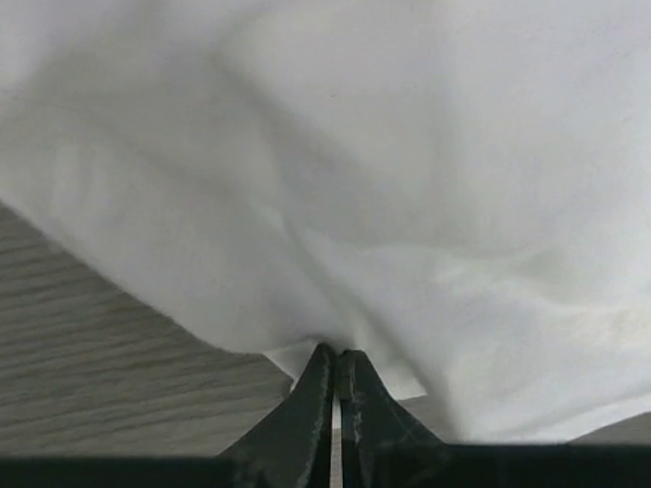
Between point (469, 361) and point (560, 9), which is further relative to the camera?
point (469, 361)

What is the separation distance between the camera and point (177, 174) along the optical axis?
0.415ft

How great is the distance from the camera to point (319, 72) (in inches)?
4.40

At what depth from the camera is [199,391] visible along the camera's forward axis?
0.500 feet

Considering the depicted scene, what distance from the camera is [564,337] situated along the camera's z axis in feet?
0.440

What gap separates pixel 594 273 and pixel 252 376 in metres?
0.087

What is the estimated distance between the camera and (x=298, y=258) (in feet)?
0.432

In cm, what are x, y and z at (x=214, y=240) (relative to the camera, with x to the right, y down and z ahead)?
(-2.4, -0.1, 13.2)

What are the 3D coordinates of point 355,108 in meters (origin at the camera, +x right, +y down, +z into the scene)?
(0.006, -0.026, 0.114)

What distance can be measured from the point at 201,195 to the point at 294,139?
0.025m

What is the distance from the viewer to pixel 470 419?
0.465ft

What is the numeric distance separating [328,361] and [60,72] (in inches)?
3.13

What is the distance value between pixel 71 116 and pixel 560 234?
103 mm

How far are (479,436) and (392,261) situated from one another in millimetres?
53

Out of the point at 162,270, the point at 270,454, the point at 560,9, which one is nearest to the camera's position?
the point at 270,454

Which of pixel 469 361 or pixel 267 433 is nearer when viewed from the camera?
pixel 267 433

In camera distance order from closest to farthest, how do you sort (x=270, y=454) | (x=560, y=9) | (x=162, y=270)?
(x=270, y=454) → (x=560, y=9) → (x=162, y=270)

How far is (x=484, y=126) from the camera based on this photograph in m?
0.115

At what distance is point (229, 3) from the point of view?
0.110 m

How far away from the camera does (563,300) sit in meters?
0.131

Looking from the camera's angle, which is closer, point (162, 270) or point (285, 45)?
point (285, 45)

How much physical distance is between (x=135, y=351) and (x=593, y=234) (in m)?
0.110

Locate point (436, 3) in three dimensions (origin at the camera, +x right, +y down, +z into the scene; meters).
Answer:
(0.020, -0.043, 0.108)
